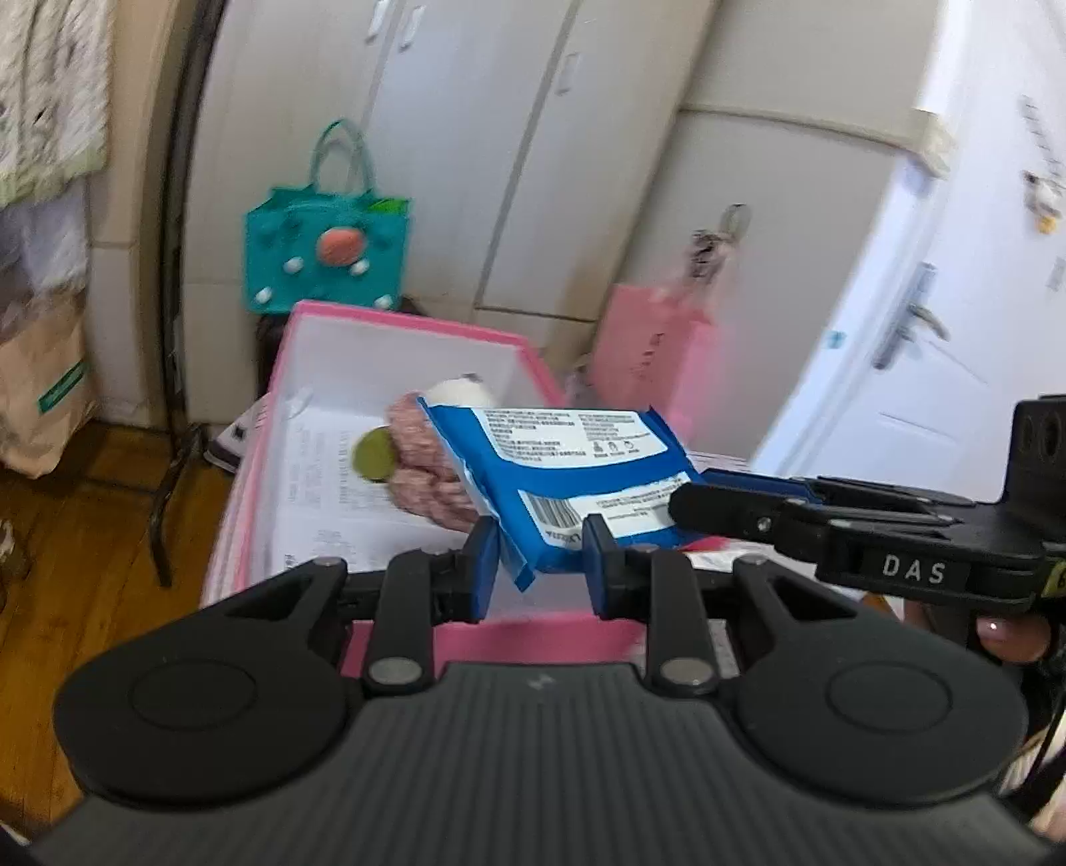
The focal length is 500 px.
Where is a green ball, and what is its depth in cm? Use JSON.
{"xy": [372, 455], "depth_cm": 37.1}
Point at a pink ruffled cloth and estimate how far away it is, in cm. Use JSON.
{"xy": [419, 480], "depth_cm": 35.4}
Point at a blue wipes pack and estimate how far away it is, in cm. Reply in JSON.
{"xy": [565, 459], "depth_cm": 19.1}
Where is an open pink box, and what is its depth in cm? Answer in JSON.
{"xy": [400, 320], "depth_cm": 40.1}
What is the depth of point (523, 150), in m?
0.997
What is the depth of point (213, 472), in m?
1.087
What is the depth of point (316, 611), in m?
0.076
